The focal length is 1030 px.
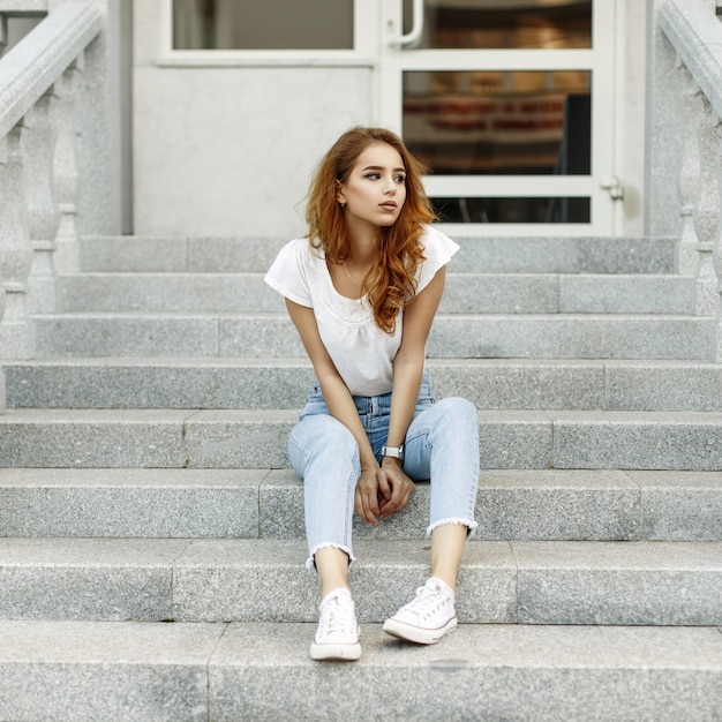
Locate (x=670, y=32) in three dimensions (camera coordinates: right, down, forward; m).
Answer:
(1.46, -1.54, 4.83)

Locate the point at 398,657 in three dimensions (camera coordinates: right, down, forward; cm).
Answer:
(10, 75, 261)

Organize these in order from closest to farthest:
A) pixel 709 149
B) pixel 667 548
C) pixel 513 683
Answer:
pixel 513 683 < pixel 667 548 < pixel 709 149

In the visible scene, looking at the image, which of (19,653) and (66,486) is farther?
(66,486)

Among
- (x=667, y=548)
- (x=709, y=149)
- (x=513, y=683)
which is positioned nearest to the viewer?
(x=513, y=683)

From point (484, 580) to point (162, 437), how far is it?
52.2 inches

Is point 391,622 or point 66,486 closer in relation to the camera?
point 391,622

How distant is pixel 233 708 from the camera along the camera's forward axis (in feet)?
8.57

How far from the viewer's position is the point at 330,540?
2.77 m

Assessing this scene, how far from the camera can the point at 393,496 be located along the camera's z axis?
9.91 ft

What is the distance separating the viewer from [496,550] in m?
3.11

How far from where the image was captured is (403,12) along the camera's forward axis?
595 cm

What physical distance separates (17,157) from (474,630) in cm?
260

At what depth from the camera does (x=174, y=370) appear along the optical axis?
13.0ft

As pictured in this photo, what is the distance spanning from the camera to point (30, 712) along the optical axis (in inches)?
104

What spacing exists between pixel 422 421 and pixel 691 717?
3.57ft

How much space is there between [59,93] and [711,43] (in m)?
2.79

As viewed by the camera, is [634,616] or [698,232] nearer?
[634,616]

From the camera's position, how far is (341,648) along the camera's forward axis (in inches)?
100

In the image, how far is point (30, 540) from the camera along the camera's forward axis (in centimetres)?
328

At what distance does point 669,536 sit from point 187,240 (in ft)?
9.39

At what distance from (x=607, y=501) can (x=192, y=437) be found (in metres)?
1.44

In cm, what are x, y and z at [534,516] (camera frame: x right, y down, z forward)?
(55, 49, 324)
